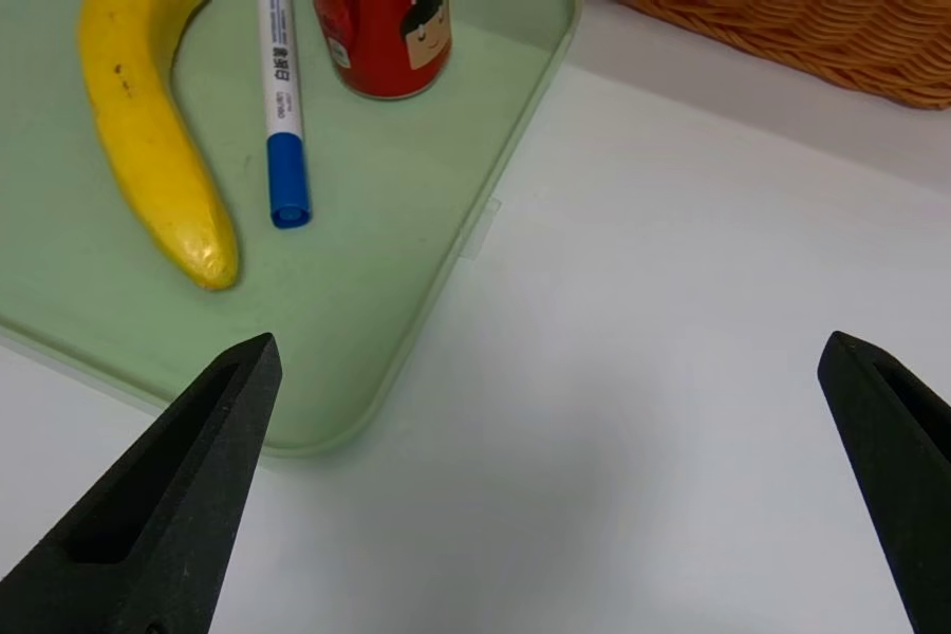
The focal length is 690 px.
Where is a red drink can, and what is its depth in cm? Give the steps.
Location: (386, 35)
Edges: (329, 49), (450, 49)
Apparent span = 450 - 329 = 121 px
Actual span ≈ 5.3 cm
Depth = focal length × actual span / apparent span = 690 × 5.3 / 121 = 30.2 cm
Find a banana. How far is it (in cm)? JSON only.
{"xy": [180, 186], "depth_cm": 26.0}
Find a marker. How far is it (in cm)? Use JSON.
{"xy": [287, 181], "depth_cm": 28.2}
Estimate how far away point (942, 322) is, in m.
0.28
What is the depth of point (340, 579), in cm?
24.3
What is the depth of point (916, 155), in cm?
30.7
